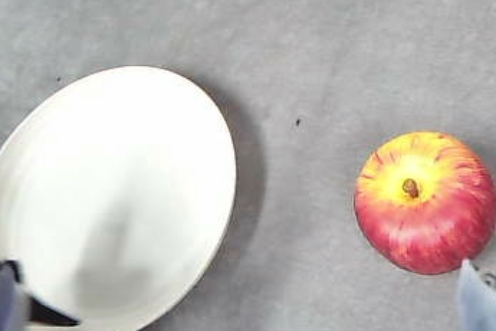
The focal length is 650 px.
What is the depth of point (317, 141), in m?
0.42
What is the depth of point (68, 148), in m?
0.49
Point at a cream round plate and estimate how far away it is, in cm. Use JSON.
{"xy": [107, 192], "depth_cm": 46.6}
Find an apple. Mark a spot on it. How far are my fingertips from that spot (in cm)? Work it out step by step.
Where the fingertips would meet: at (251, 278), depth ≈ 13.4 cm
Apple: at (427, 206), depth ≈ 31.7 cm
Forward = object depth - fingertip depth = 31.7 - 13.4 = 18.3 cm
Right of the fingertips ≈ 8.6 cm
Down from the fingertips ≈ 0.0 cm
Total distance = √(forward² + right² + down²) = √(18.3² + 8.6² + 0.0²) = 20.2 cm
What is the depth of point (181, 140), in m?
0.46
